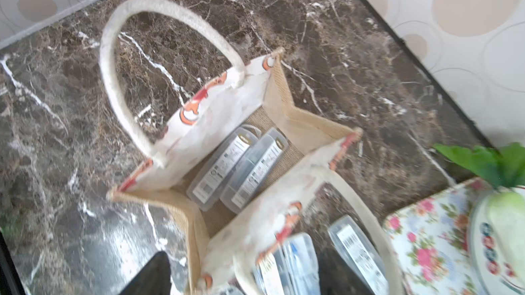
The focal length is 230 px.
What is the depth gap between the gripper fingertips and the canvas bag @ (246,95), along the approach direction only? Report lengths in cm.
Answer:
21.7 cm in the pointing direction.
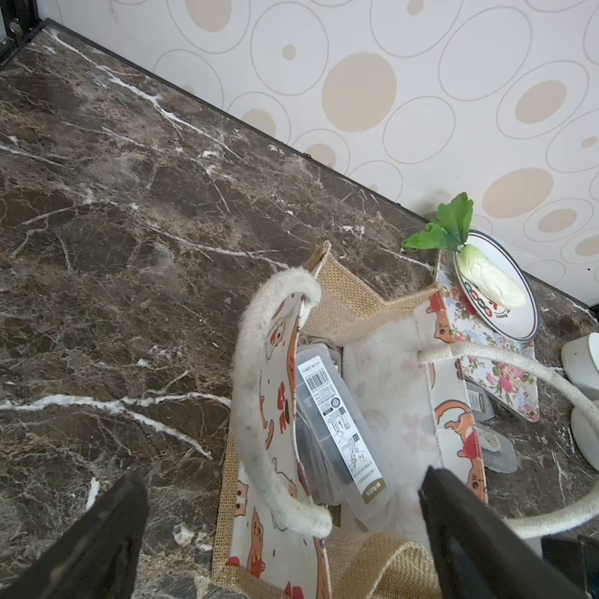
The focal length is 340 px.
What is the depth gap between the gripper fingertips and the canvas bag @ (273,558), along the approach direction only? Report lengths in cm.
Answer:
5.9 cm in the pointing direction.
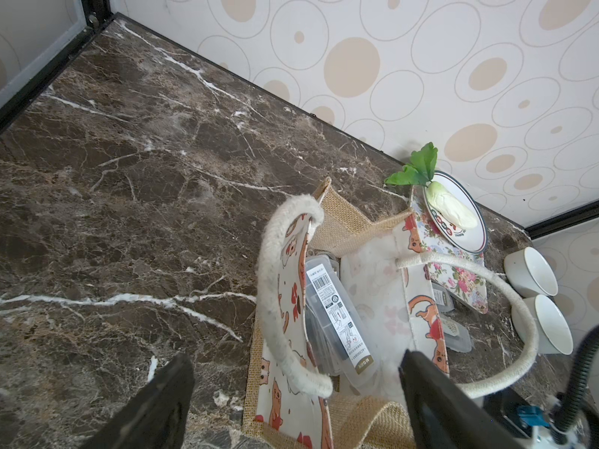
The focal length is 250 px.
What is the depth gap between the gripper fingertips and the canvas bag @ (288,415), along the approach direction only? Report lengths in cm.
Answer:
6.2 cm in the pointing direction.
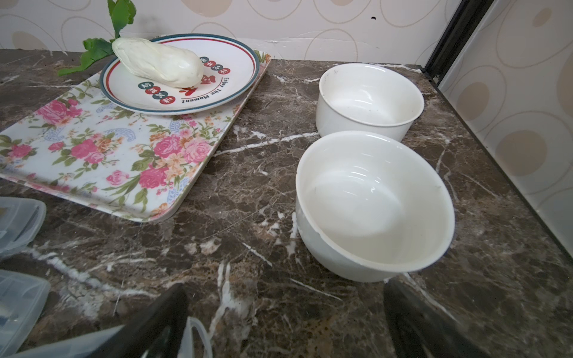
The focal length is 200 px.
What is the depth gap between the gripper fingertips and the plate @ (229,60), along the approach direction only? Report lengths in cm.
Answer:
28.8 cm in the pointing direction.
